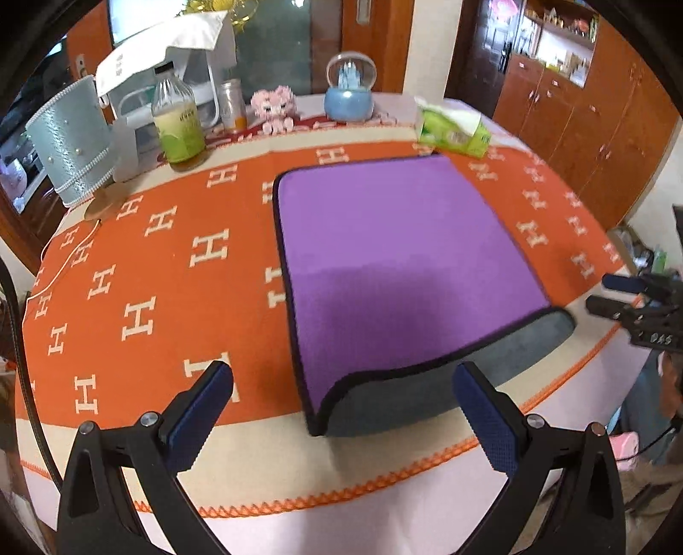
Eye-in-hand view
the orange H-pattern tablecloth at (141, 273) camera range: 25 centimetres
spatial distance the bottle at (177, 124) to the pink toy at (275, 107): 19 centimetres
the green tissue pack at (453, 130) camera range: 37 centimetres
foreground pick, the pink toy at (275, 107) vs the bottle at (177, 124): The bottle
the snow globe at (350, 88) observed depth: 40 centimetres
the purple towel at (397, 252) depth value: 27 centimetres
